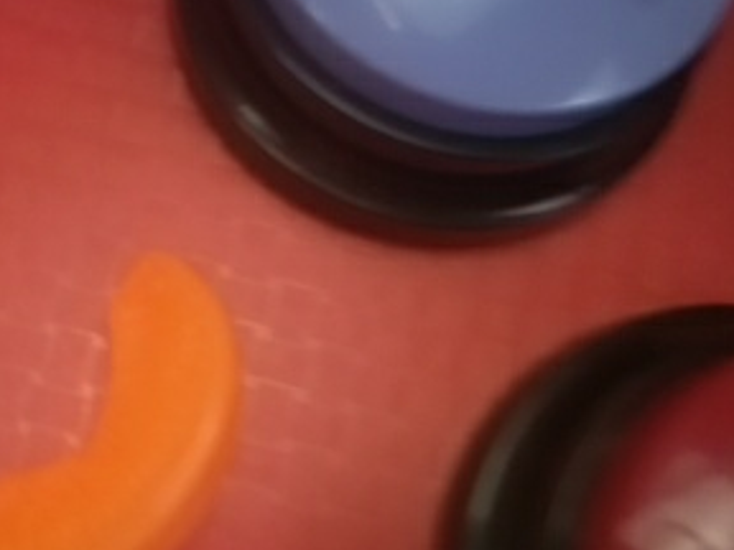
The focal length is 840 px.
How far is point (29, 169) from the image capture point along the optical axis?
0.440 ft

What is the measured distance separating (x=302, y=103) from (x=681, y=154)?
0.072m

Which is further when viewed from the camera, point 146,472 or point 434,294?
point 434,294

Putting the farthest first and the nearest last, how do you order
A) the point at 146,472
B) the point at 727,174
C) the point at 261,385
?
1. the point at 727,174
2. the point at 261,385
3. the point at 146,472

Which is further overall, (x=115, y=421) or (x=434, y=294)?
(x=434, y=294)

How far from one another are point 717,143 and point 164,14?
9.9 cm

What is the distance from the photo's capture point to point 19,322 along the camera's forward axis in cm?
12.7

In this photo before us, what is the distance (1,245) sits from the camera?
0.129 metres

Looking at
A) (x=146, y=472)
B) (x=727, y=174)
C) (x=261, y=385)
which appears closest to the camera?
(x=146, y=472)

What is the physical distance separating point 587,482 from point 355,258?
0.051 metres

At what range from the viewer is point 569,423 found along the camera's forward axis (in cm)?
12.5

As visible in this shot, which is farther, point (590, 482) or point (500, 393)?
point (500, 393)

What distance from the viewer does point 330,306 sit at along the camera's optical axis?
14.0 centimetres

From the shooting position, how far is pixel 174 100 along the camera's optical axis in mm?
143

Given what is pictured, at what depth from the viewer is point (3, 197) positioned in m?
0.132

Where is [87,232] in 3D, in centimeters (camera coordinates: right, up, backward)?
(-4.4, 0.8, -13.3)

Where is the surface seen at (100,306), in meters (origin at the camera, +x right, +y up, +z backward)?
(-0.042, -0.004, -0.131)

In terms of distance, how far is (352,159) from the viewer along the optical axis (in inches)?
5.17

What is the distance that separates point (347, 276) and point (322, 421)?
0.95 inches

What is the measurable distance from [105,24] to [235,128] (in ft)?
0.100

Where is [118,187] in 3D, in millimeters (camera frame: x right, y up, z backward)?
(-40, 15, -137)

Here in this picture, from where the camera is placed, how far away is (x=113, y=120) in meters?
0.140

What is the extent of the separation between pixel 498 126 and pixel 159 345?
55 mm
